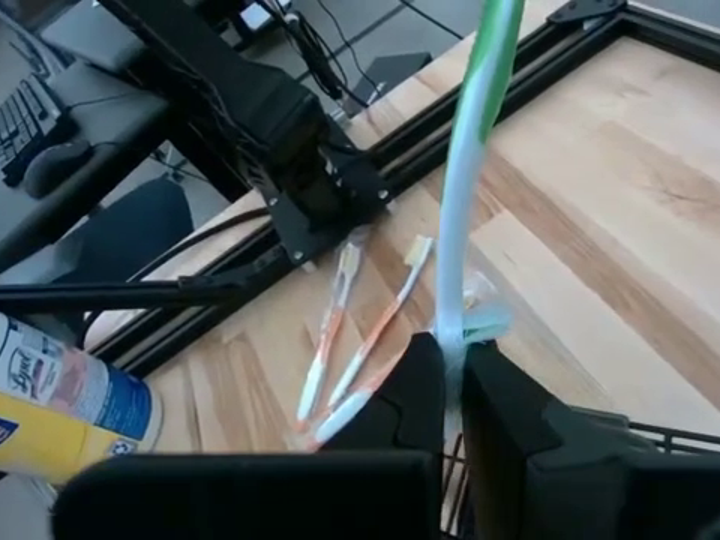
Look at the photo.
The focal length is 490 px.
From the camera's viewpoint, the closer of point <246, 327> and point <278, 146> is point <278, 146>.
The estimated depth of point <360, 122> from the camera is 62.2 centimeters.
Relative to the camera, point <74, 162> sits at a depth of 79.2 centimeters.
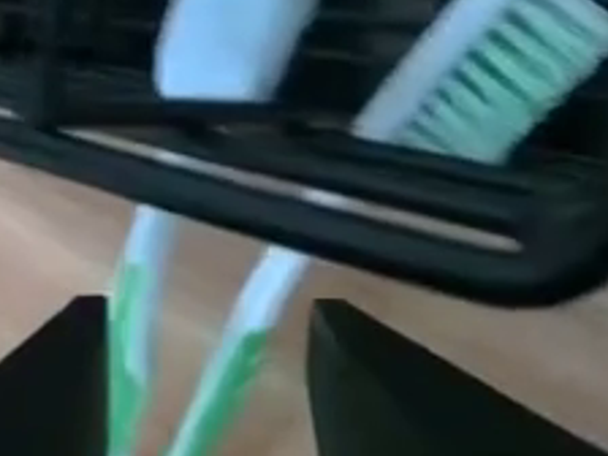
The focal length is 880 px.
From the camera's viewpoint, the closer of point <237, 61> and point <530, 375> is point <237, 61>.
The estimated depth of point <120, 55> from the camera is 17.7 centimeters.
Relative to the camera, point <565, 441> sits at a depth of 7.5 centimeters.
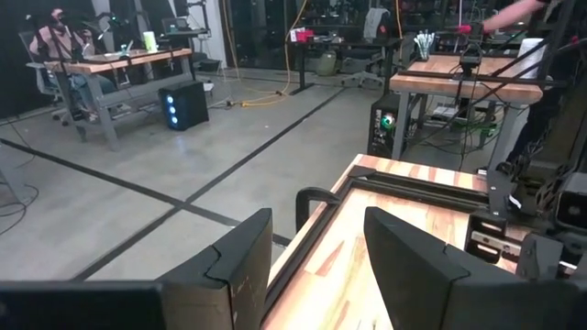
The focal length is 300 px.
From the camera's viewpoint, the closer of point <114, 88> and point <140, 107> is point <114, 88>.
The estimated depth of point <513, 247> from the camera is 31.1 centimeters.
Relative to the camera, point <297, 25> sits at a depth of 450.6 centimeters.
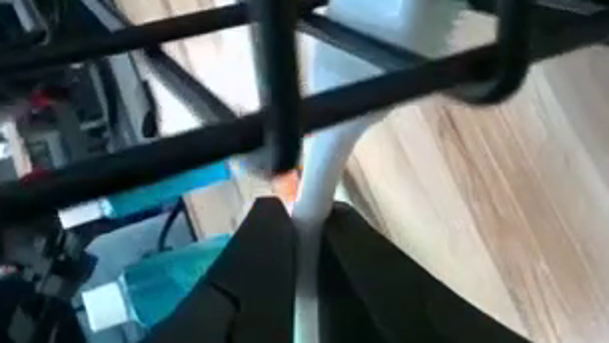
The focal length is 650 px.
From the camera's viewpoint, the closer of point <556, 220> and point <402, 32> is point <402, 32>.
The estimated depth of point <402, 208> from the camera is 22.4 centimeters.
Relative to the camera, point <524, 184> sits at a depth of 16.5 centimeters.
